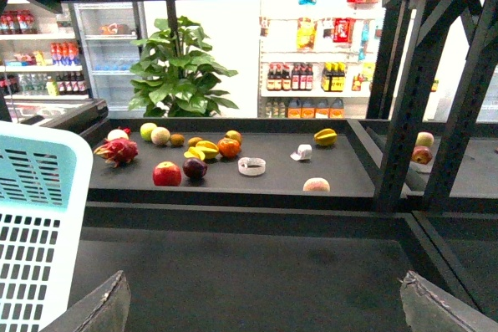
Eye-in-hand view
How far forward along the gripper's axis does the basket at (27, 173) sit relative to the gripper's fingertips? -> 0.304 meters
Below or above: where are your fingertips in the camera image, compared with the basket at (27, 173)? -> below
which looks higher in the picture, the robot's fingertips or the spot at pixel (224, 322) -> the robot's fingertips
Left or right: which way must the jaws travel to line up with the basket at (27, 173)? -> left
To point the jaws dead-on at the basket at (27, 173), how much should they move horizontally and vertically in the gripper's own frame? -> left by 0.267 meters; down by 0.105 meters
